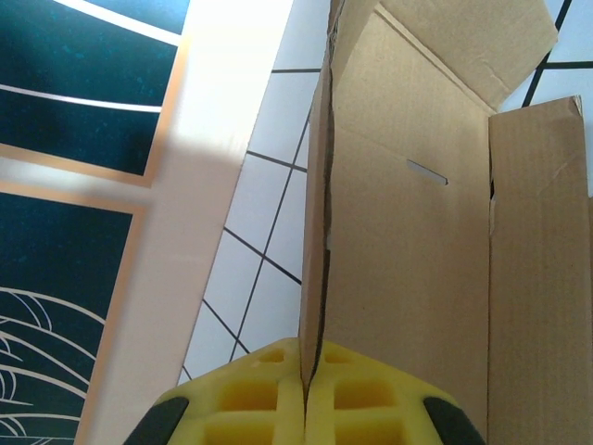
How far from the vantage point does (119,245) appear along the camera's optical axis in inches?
15.74

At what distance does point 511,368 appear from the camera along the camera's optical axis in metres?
0.196

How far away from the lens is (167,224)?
42.4cm

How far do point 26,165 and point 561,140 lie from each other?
16.12 inches

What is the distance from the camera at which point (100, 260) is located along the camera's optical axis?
393 millimetres

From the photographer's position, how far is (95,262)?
391 mm

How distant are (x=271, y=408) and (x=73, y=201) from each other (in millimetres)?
366

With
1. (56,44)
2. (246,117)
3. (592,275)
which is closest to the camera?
(592,275)

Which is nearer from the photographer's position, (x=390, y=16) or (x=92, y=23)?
(x=390, y=16)

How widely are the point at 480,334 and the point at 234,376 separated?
6.96 inches

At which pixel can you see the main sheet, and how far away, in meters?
(408,278), 0.168 meters

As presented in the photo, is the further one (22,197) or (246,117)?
(246,117)

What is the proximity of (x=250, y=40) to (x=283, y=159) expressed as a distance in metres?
0.146

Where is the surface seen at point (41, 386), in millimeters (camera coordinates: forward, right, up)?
(397, -278, -177)

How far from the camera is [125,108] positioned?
1.188ft

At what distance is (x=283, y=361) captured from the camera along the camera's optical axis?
0.258 ft

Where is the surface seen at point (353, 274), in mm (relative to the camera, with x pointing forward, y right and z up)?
(148, 24, -20)

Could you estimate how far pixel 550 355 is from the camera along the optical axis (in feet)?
0.606
